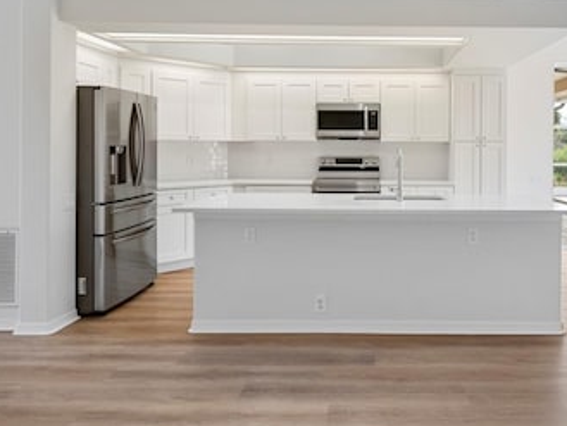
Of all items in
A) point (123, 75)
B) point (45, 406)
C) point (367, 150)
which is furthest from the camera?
point (367, 150)

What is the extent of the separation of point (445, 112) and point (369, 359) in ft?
14.3

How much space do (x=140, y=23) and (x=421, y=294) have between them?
282cm

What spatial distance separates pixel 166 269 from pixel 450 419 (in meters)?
4.24

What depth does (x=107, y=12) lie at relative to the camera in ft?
14.6

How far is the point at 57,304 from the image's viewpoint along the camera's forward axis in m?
4.74

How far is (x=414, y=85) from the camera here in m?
7.34

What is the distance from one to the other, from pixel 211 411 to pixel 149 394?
44 cm

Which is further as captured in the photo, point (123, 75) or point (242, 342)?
point (123, 75)

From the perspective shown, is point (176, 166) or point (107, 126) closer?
point (107, 126)

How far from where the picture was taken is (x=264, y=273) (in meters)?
4.52

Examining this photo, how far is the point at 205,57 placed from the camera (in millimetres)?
7138

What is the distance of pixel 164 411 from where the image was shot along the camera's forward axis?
127 inches

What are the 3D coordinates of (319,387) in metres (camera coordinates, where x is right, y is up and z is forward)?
(0.21, -0.93, 3.42)

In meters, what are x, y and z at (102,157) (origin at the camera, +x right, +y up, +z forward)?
(-1.34, 0.43, 4.85)

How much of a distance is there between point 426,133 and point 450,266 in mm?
3378

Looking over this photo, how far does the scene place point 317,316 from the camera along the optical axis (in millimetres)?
4502

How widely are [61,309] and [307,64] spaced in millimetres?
4069

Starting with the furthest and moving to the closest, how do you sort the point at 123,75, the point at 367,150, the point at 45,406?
the point at 367,150 > the point at 123,75 > the point at 45,406

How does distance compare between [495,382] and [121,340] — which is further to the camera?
[121,340]

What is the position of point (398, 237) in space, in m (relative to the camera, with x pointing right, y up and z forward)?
(0.83, -0.17, 4.37)

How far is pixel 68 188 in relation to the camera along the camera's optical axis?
186 inches

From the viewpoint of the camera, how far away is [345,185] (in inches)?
296
